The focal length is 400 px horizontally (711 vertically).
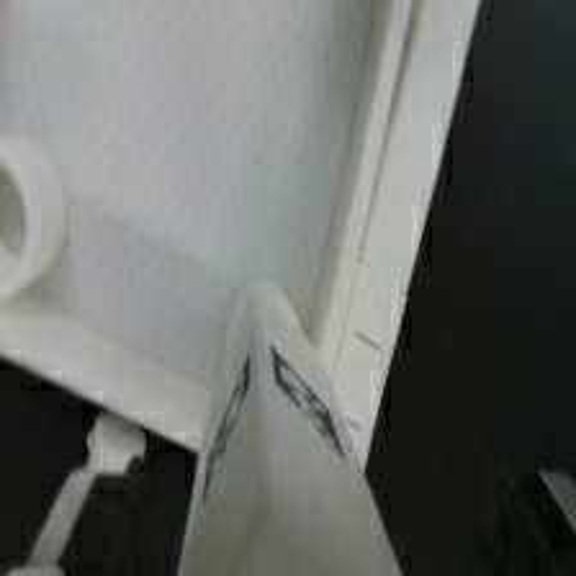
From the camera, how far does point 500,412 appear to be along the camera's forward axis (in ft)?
0.66

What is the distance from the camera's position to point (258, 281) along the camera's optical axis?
0.18 meters

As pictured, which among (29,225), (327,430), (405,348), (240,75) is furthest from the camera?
(405,348)

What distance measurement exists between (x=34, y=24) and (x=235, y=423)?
137mm

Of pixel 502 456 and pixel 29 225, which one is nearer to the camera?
pixel 29 225

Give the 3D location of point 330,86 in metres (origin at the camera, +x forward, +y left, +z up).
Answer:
(0.174, -0.016, 0.047)

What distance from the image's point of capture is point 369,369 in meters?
0.16

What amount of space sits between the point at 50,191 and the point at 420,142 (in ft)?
0.47

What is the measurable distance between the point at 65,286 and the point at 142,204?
3.7 centimetres

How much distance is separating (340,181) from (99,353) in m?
0.11

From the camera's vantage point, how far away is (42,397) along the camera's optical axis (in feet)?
0.57

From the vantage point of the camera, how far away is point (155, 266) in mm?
173

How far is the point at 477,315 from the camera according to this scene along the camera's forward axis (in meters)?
0.20

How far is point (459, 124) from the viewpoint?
184mm

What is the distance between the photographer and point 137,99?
0.542ft

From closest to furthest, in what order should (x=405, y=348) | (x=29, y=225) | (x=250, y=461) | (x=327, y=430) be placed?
(x=250, y=461), (x=327, y=430), (x=29, y=225), (x=405, y=348)

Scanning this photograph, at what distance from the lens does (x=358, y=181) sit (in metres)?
0.15

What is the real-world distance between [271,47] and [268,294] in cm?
5.8

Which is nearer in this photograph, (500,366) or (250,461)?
(250,461)

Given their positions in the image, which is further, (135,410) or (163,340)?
(163,340)

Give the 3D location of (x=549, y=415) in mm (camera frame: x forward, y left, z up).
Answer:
(206, -130, -37)

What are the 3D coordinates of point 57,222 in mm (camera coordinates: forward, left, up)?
(161, 92, 14)

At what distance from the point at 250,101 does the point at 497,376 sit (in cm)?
14.0
